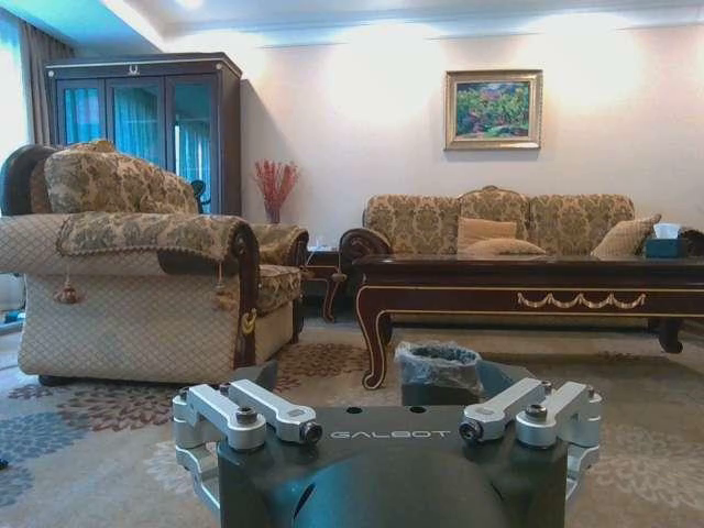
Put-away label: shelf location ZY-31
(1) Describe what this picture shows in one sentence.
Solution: A robot gripper marked GALBOT is in front of a living room with patterned sofas, a dark wooden table, a glass-doored cabinet and a framed painting on the wall.
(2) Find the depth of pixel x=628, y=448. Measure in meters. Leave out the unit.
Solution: 1.23
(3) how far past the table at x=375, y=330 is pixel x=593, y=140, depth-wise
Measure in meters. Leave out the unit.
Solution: 1.91
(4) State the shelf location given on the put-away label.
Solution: Shelf location ZY-31
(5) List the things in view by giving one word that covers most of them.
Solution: Furniture
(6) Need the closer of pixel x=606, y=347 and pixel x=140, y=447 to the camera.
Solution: pixel x=140, y=447
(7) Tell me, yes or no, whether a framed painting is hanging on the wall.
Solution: Yes, a framed painting is hanging on the wall.
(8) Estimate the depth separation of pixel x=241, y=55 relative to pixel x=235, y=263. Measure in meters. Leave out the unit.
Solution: 2.33
